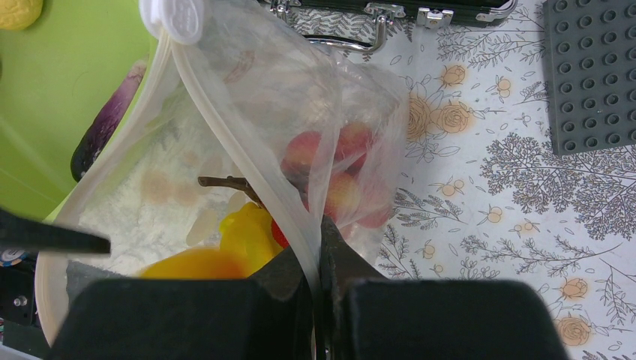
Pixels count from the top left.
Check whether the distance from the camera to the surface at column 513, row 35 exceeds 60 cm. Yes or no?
No.
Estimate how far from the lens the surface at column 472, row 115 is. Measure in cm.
29.7 cm.
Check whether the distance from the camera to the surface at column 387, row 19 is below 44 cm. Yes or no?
Yes.
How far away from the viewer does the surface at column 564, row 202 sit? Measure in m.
0.285 m.
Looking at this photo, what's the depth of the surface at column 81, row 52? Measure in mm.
379 mm.
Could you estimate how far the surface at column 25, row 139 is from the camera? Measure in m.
0.404 m.
